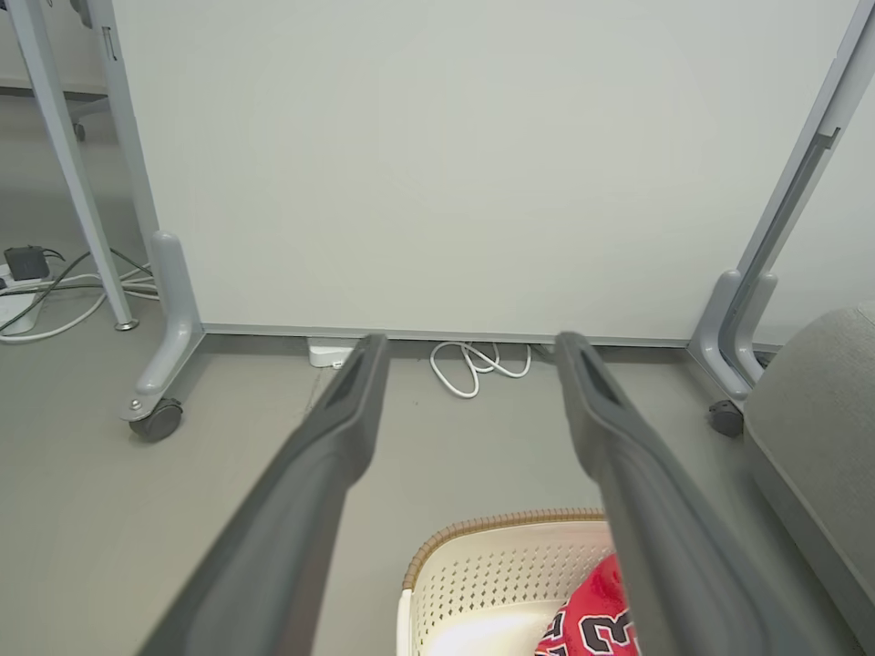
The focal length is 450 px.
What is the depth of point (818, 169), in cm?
71.0
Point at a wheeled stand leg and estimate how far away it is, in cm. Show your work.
Location: (152, 411)
Opposite edges: (150, 440), (183, 257)
Apparent span = √((183 - 150)² + (440 - 257)²) = 186 px
Physical span ≈ 27.2 cm
Depth = focal length × physical span / apparent span = 450 × 27.2 / 186 = 65.8 cm
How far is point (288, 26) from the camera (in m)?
0.525
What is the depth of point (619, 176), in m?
0.681
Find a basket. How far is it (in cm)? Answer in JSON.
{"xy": [500, 566], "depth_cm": 45.6}
